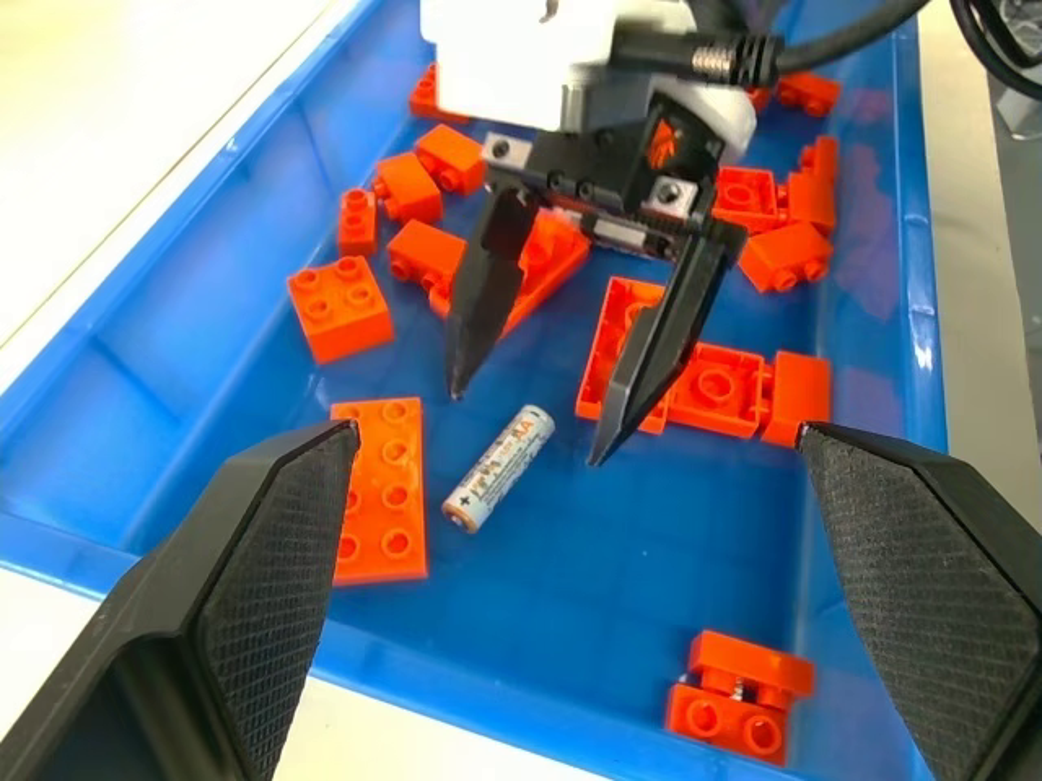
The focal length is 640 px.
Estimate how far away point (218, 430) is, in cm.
21.2
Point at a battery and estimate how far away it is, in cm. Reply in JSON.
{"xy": [500, 469], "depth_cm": 19.5}
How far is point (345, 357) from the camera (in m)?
0.228
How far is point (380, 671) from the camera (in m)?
0.126
